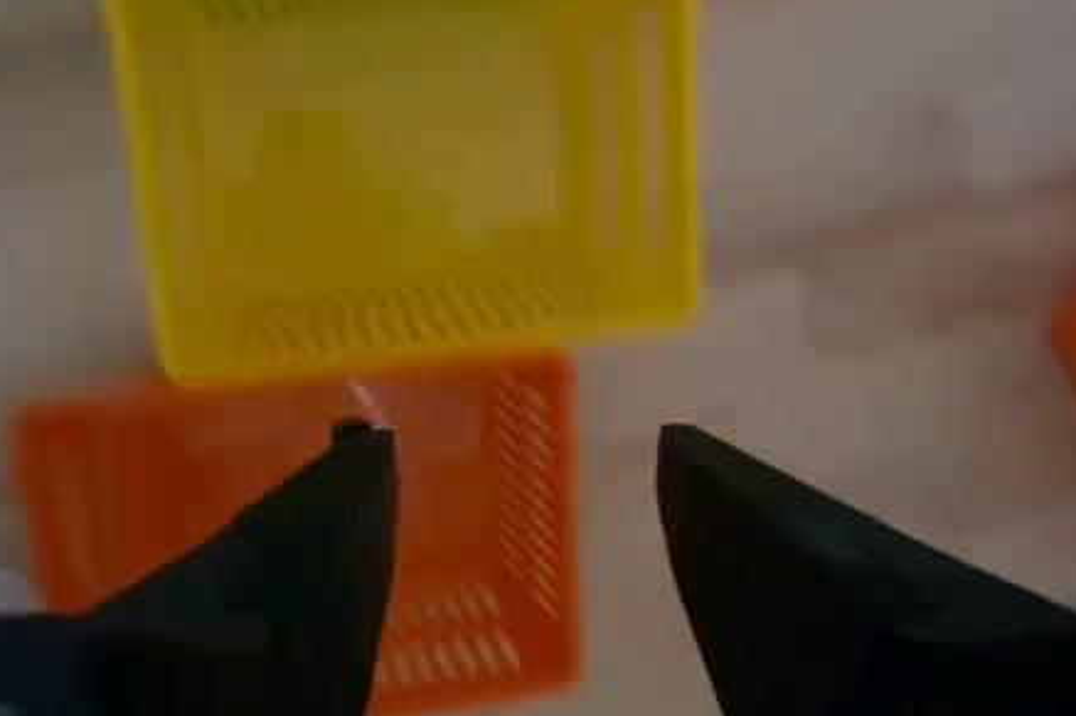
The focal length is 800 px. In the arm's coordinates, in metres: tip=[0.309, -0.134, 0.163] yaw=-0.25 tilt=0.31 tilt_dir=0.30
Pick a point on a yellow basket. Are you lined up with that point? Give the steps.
Yellow basket: pixel (407, 82)
Going straight down, the gripper lands at: (372, 299)
Gap right in the image ≈ 0.015 m
Gap up in the image ≈ 0.069 m
Image right, in the arm's axes = (cos(yaw), sin(yaw)) = (cos(-0.25), sin(-0.25)) = (0.969, -0.247)
Image up, in the arm's axes = (-sin(yaw), cos(yaw)) = (0.247, 0.969)
Move = gap right * image right + gap up * image up = 0.015 * (0.969, -0.247) + 0.069 * (0.247, 0.969) = (0.032, 0.063) m
New position = tip + move = (0.309, -0.134) + (0.032, 0.063) = (0.341, -0.071) m
Distance to move = sqrt(0.032^2 + 0.063^2) = 0.071 m
Lined up (within 0.02 m)? 0.071 >= 0.02, so no
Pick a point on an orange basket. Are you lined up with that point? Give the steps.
Orange basket: pixel (146, 463)
Going straight down, the gripper lands at: (372, 299)
Gap right in the image ≈ -0.074 m
Gap up in the image ≈ -0.055 m
Image right, in the arm's axes = (cos(yaw), sin(yaw)) = (cos(-0.25), sin(-0.25)) = (0.969, -0.247)
Image up, in the arm's axes = (-sin(yaw), cos(yaw)) = (0.247, 0.969)
Move = gap right * image right + gap up * image up = -0.074 * (0.969, -0.247) + (-0.055) * (0.247, 0.969) = (-0.085, -0.035) m
New position = tip + move = (0.309, -0.134) + (-0.085, -0.035) = (0.224, -0.169) m
Distance to move = sqrt((-0.085)^2 + (-0.035)^2) = 0.092 m
Lined up (within 0.02 m)? 0.092 >= 0.02, so no
